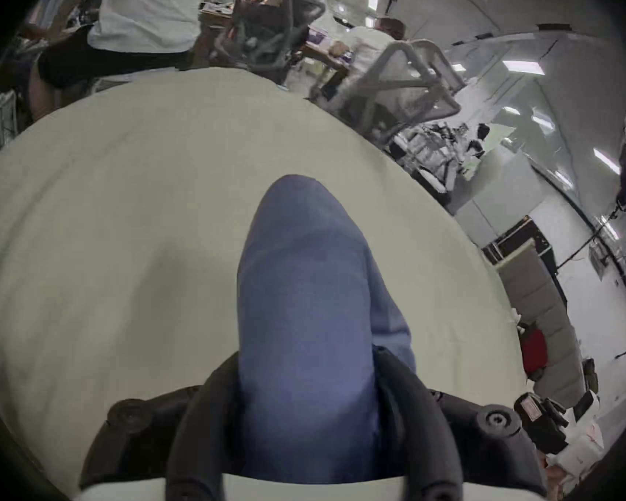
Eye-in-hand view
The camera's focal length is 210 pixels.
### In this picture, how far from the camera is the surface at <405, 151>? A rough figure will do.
3.14 metres or so.

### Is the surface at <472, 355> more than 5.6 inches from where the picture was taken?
yes

